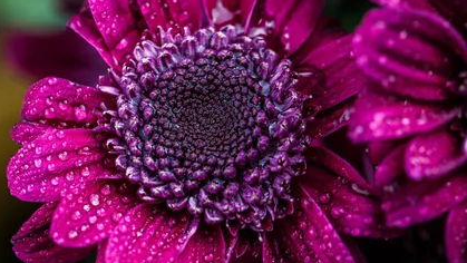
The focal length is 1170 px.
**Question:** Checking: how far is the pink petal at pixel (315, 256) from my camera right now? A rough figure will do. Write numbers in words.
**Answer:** Twelve centimetres

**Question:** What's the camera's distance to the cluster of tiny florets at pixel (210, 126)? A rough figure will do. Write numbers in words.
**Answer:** Fourteen centimetres

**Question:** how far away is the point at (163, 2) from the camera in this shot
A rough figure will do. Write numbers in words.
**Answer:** Thirteen centimetres

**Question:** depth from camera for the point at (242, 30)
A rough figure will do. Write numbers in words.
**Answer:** Fourteen centimetres

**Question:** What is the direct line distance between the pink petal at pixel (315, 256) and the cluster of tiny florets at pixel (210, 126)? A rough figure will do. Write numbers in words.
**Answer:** Two centimetres

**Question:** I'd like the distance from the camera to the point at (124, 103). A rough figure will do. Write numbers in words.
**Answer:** Thirteen centimetres

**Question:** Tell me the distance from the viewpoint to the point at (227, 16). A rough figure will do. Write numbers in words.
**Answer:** Fourteen centimetres

